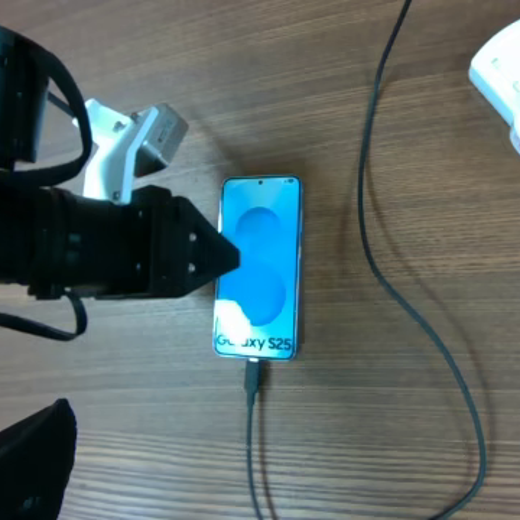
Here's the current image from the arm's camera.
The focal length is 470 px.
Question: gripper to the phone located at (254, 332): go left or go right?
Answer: left

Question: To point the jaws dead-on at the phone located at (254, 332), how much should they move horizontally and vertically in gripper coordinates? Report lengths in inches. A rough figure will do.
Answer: left by 1, down by 5

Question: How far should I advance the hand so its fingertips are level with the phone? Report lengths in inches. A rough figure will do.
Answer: 10

